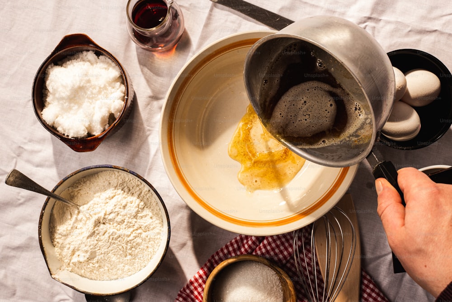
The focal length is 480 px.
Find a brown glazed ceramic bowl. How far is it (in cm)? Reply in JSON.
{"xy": [39, 88], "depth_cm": 58.6}
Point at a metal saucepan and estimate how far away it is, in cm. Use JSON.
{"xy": [319, 88], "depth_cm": 54.7}
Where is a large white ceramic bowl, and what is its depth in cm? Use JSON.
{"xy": [210, 161], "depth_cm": 61.7}
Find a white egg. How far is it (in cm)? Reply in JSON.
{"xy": [402, 123], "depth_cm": 54.5}
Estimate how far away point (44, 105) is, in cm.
59.4
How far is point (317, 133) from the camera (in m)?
0.557
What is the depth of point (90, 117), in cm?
58.1
